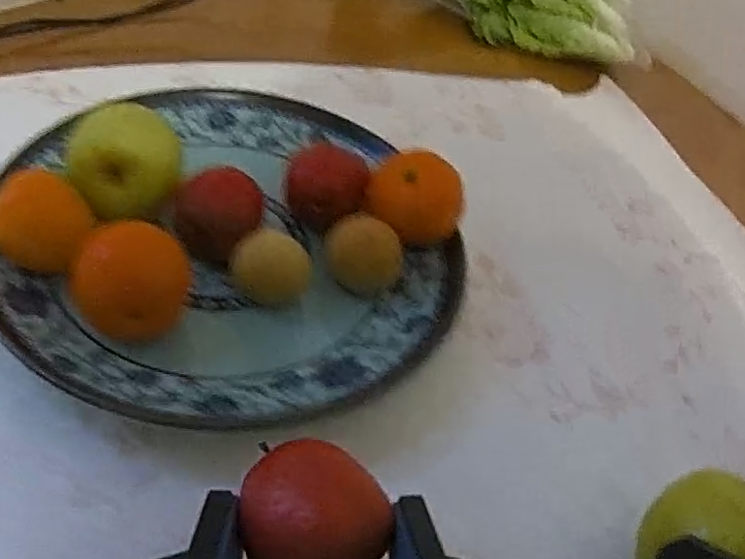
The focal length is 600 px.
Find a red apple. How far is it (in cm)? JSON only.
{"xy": [315, 519], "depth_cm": 10.4}
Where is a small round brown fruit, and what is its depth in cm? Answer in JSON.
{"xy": [363, 253], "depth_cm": 19.5}
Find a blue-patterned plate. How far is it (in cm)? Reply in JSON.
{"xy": [234, 366], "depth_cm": 17.9}
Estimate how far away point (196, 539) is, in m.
0.10
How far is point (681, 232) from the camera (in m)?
0.28
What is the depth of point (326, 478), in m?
0.11
